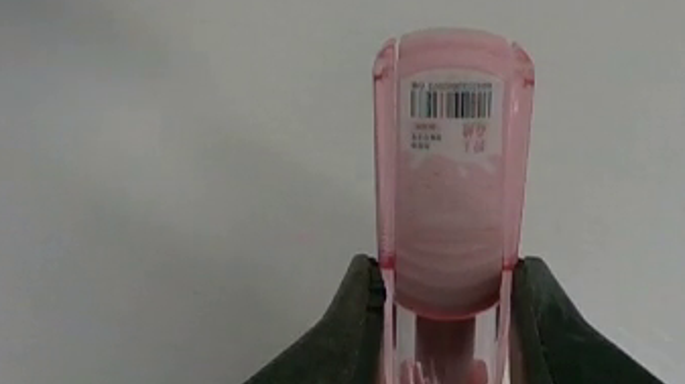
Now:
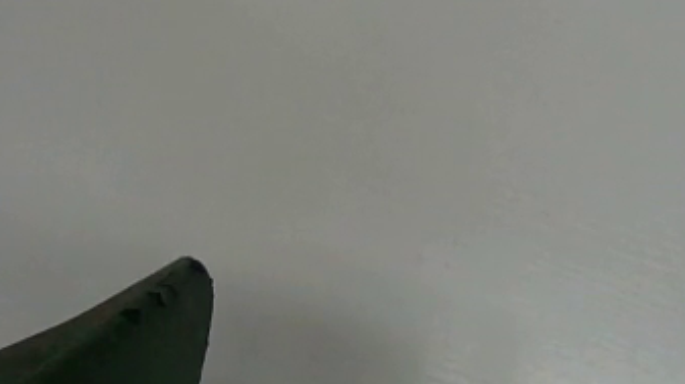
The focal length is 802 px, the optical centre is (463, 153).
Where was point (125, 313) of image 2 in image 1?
on the gripper
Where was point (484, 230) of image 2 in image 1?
[628, 218]
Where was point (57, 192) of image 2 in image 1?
[240, 114]
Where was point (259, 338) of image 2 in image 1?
hidden
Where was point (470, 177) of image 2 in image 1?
[621, 167]
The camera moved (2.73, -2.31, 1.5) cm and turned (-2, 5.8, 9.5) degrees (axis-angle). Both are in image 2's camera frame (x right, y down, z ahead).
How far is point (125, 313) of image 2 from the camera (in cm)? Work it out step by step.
In image 1: it moves with the camera, so can't triangulate
Estimated depth ≈ 11.2 cm
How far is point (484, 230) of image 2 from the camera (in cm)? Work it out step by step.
In image 1: (628, 218)
Lens distortion: small
With the camera's turn undone = (628, 218) rotated by (2, -5.8, -9.5) degrees = (551, 168)
Shift in x = 551 - 484 = 67 px
Pixels from centre = 551 - 463 = 88 px
Depth = (focal length × move right - pixels from centre × move ahead) / shift = (802 × 2.73 - 88 × 1.5) / 67 = (2189.46 - 132) / 67 = 2057.46 / 67 = 30.7 cm
